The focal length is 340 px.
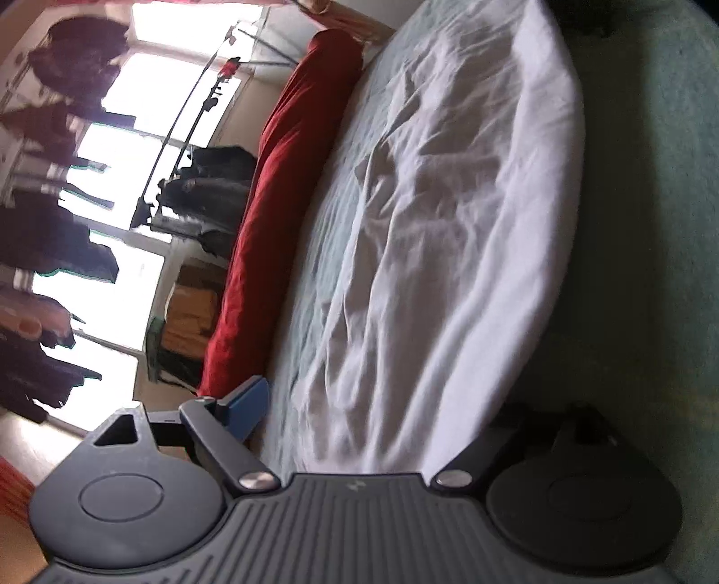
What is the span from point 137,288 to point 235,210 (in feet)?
4.21

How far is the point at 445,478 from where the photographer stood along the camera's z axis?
61 mm

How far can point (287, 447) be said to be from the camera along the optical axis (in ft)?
1.11

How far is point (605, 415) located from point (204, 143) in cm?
261.3

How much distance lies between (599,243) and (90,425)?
2.96m

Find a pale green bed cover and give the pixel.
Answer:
(652, 224)

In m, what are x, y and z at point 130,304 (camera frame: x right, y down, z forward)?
(-1.637, 0.016, 2.009)

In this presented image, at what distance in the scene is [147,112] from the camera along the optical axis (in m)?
1.90

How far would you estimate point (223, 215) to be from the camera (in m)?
1.38

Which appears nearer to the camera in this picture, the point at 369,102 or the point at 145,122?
the point at 369,102

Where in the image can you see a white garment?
(454, 233)

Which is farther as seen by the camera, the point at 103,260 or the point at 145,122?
the point at 145,122

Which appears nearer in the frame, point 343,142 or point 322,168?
point 343,142

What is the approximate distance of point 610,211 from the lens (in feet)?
0.28

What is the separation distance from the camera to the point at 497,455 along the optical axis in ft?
0.22

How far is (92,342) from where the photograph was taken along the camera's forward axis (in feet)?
6.17

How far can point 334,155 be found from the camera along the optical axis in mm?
557

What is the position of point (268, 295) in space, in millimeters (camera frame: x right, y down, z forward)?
(-167, -13, 612)

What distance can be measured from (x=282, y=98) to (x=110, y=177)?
196.1 cm
